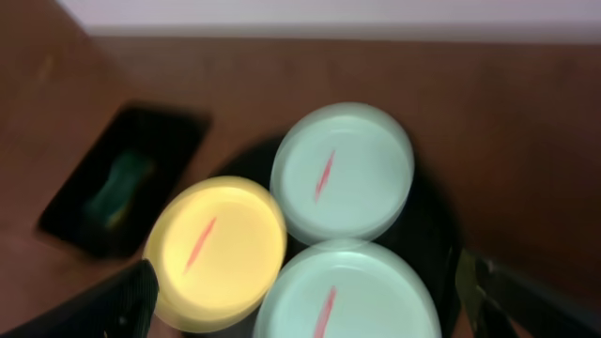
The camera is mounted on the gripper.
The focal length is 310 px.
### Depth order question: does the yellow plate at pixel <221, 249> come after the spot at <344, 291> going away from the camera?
yes

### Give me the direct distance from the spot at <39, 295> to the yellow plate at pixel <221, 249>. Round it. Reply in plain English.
32cm

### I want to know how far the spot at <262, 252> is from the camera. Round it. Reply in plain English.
39cm from the camera.

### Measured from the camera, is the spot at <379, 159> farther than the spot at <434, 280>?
yes

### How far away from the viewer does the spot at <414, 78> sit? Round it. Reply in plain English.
47cm from the camera.

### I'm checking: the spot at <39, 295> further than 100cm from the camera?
no

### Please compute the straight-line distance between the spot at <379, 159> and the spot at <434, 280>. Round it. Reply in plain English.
About 16cm apart.

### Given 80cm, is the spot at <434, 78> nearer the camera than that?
yes

